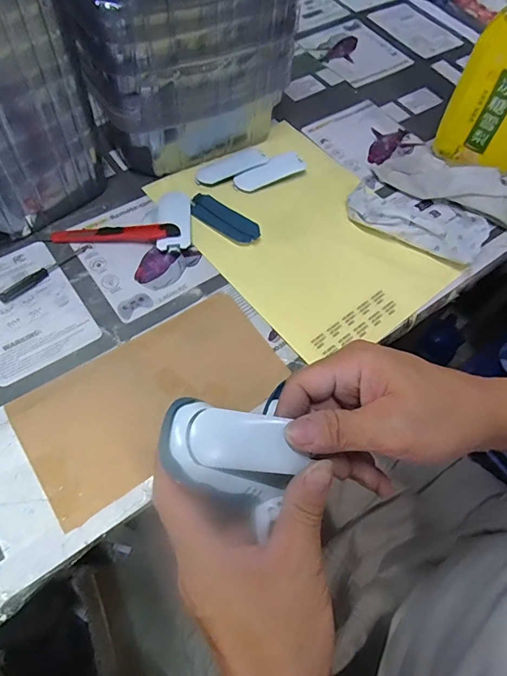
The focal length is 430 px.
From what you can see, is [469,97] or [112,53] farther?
[469,97]

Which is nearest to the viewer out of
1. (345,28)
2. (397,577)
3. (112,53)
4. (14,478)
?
(14,478)

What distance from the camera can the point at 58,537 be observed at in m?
0.301

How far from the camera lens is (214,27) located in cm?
36.9

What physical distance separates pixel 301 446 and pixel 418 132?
47.5cm

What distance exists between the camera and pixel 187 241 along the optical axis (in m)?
0.421

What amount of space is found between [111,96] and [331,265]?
0.256 m

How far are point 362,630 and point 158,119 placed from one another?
0.515 metres

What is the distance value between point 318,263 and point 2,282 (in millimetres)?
300

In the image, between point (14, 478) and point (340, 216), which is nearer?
point (14, 478)

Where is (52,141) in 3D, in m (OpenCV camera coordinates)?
(-0.172, -0.169, 0.370)

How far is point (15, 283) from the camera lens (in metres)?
0.396

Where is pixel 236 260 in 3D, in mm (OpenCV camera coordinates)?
(-17, -77, 428)

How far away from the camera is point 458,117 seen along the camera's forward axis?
471 millimetres

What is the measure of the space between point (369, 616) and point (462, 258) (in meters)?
0.353

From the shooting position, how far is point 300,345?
1.267ft

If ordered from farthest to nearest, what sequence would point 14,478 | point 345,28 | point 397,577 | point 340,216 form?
point 345,28, point 340,216, point 397,577, point 14,478

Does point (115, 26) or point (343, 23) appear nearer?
point (115, 26)

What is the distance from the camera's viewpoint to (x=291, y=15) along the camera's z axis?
41.0cm

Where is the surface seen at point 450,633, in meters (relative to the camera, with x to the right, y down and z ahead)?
(0.136, 0.203, 0.296)

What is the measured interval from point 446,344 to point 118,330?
786mm

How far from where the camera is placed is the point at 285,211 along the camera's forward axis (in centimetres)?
46.2

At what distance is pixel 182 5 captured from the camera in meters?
0.340
